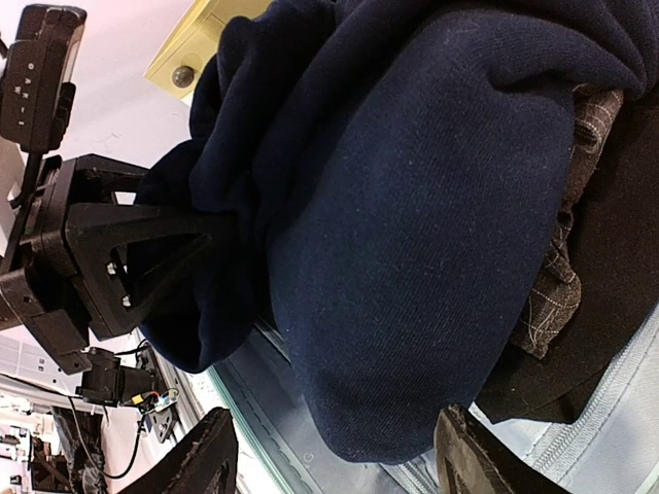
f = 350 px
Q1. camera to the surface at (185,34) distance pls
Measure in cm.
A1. 31.2 cm.

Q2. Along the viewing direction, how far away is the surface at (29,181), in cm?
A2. 10.9 cm.

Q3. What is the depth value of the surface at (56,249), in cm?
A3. 10.3 cm.

